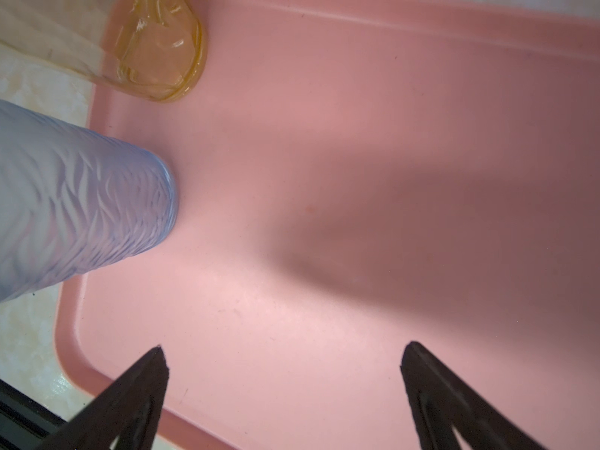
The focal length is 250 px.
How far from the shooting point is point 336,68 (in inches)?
5.38

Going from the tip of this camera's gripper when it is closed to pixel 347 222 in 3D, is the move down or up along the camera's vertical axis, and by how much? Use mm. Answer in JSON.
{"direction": "up", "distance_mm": 48}

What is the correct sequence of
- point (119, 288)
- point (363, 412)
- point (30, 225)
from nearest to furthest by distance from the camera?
point (30, 225) → point (363, 412) → point (119, 288)

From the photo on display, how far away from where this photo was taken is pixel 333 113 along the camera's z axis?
13.9 cm

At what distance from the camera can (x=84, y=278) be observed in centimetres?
17.9

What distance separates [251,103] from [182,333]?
0.148 meters

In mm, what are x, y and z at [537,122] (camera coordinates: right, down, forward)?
(112, -46, 125)

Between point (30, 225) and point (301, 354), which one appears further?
point (301, 354)

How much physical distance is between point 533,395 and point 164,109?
0.836ft

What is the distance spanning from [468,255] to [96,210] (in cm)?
17.8

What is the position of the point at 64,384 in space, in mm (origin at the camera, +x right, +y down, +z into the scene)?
(-190, 120, 196)

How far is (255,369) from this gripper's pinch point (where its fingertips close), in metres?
0.080

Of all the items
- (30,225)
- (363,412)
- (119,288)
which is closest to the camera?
(30,225)

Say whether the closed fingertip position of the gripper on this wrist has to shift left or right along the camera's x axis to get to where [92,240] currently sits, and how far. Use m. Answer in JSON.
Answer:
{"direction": "left", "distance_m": 0.083}

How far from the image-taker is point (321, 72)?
0.453 ft

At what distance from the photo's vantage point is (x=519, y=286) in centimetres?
13.4

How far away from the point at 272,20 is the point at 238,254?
0.131 metres

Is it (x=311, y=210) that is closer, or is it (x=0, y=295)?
(x=0, y=295)

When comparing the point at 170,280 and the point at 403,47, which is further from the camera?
the point at 170,280

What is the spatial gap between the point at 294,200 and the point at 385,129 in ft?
0.201

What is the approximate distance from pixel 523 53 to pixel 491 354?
139 millimetres

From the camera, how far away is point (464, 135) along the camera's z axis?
0.130 m

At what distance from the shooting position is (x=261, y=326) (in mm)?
159

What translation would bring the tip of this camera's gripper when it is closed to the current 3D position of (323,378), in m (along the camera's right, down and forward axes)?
(0.021, 0.039, 0.059)

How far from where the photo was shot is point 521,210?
0.426 ft

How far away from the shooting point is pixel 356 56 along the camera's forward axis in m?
0.134

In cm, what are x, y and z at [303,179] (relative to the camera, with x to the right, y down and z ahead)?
(0.2, -2.5, 14.6)
